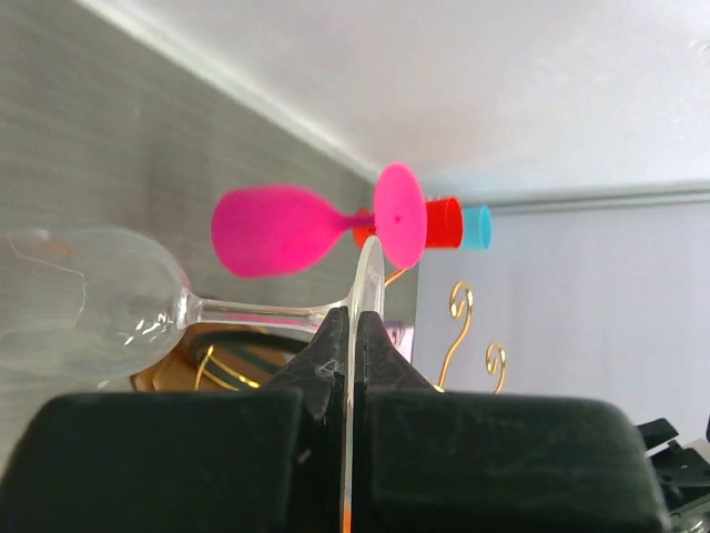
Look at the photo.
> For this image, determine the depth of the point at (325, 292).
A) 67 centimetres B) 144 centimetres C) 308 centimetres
A) 67 centimetres
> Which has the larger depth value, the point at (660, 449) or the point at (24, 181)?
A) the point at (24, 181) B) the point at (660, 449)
B) the point at (660, 449)
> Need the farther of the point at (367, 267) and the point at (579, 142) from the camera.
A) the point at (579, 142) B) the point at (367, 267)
A) the point at (579, 142)
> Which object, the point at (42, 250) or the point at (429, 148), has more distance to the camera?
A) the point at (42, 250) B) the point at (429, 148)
B) the point at (429, 148)
